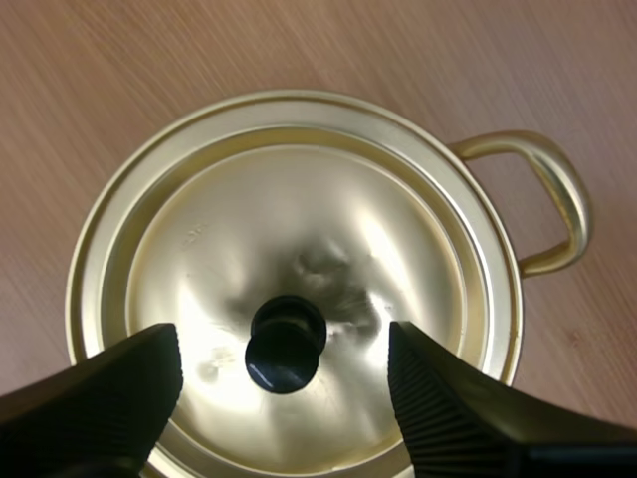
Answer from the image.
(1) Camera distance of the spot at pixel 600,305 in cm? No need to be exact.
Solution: 22 cm
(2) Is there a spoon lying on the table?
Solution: No, there is no spoon in view.
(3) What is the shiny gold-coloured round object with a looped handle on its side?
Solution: A metal cooking pot
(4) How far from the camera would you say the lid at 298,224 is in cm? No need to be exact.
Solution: 15 cm
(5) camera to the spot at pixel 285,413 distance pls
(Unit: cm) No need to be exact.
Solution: 15 cm
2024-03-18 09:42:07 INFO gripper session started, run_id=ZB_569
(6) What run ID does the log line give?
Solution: ZB_569
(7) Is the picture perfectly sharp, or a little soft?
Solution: The picture is a little soft, with fine detail slightly blurred.
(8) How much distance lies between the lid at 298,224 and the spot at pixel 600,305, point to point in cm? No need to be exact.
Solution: 18 cm
